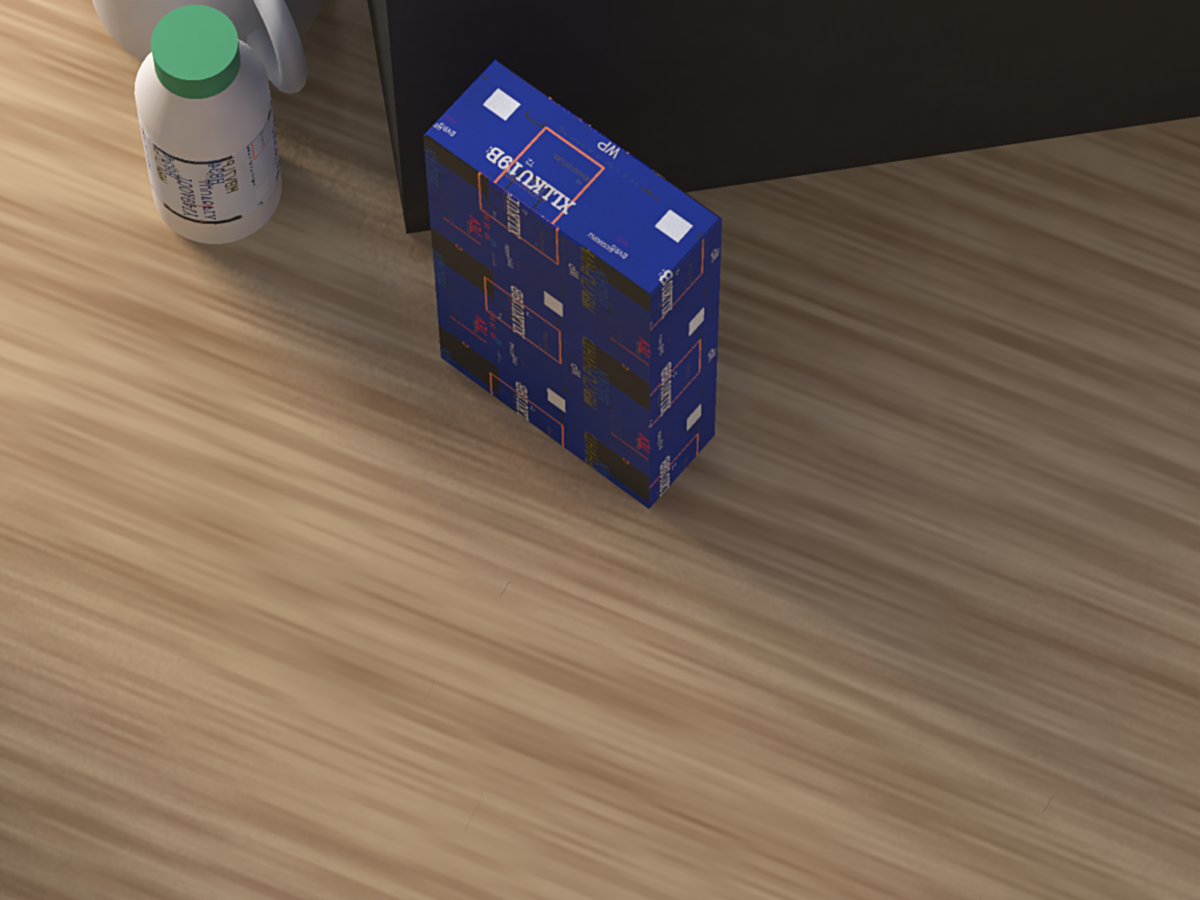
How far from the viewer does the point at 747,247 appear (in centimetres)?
176.1

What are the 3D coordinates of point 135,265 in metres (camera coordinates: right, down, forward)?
(-0.167, -0.066, 1.760)

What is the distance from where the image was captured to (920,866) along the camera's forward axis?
5.438 feet

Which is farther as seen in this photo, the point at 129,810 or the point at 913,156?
the point at 913,156

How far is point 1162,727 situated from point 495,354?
0.26 m

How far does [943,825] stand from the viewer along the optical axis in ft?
5.46

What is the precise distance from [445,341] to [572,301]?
11.8 centimetres

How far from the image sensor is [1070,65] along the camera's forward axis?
5.688 feet

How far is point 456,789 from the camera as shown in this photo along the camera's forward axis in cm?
167.1

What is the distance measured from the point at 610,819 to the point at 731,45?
0.880 feet

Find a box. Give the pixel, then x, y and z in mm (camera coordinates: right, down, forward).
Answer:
(574, 282), at (-8, -55, 1605)

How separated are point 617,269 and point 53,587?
25.8 cm

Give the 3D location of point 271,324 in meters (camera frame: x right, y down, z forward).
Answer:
(-0.117, -0.045, 1.749)

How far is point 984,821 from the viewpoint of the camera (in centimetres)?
166.5

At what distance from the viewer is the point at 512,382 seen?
5.617ft

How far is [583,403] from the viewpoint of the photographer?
1.68m

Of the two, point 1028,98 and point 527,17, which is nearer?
point 527,17
